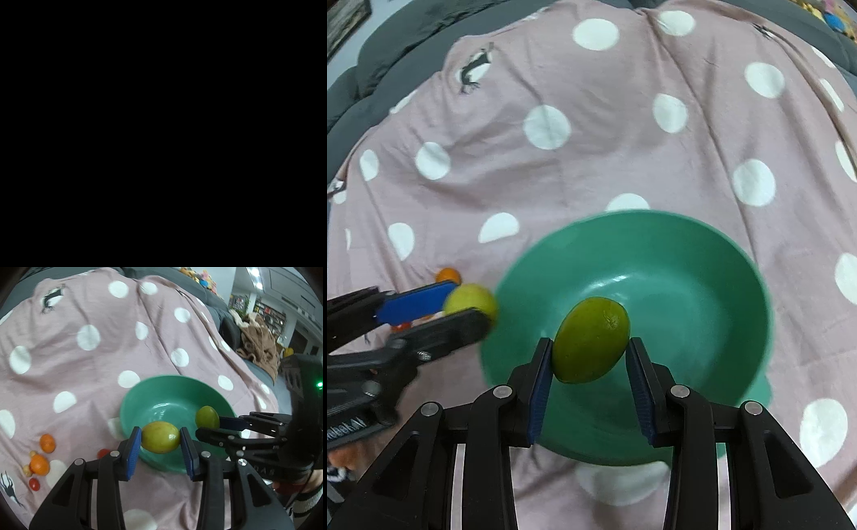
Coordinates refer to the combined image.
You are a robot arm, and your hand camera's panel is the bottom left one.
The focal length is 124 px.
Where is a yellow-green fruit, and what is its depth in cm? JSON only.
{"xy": [161, 437], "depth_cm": 10.9}
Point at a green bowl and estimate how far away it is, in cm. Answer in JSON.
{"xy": [139, 396], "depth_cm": 24.8}
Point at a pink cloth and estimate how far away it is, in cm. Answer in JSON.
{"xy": [101, 358], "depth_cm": 31.0}
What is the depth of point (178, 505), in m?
0.130
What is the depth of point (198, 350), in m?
0.430
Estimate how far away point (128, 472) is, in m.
0.067
